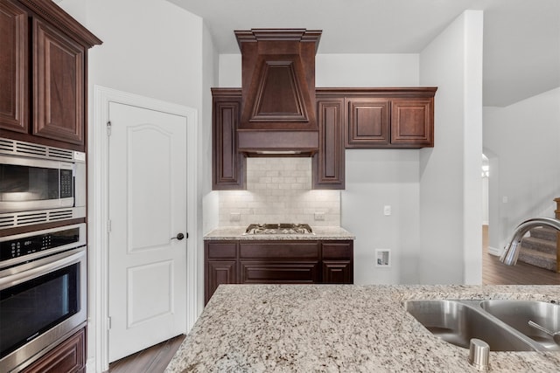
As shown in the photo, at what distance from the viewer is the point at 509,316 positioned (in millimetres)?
1213

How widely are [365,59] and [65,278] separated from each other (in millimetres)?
3685

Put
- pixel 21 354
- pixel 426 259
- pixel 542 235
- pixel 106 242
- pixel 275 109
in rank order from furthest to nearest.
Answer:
pixel 542 235, pixel 426 259, pixel 275 109, pixel 106 242, pixel 21 354

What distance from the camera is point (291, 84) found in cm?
259

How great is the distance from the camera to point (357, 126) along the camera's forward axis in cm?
305

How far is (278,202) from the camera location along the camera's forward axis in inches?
131

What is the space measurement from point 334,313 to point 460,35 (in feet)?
9.55

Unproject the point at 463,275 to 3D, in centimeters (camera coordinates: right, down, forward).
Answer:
(173, 84, 251)

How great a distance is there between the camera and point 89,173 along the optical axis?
2.02 meters

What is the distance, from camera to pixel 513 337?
926 millimetres

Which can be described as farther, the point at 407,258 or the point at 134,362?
the point at 407,258

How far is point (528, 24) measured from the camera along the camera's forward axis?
278 centimetres

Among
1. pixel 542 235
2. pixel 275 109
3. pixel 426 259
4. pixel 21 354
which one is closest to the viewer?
pixel 21 354

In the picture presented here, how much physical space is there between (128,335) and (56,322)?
776 mm

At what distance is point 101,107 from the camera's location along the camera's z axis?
206cm

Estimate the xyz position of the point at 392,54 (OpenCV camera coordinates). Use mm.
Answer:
(1422, -1671, 3367)

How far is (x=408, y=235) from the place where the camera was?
3.38 m

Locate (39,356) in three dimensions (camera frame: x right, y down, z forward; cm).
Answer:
(-131, 93, 145)

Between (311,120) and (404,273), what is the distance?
230cm

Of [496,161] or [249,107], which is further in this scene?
[496,161]

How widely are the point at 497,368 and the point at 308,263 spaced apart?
204 centimetres

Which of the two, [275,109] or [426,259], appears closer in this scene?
[275,109]

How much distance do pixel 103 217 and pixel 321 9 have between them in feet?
8.78
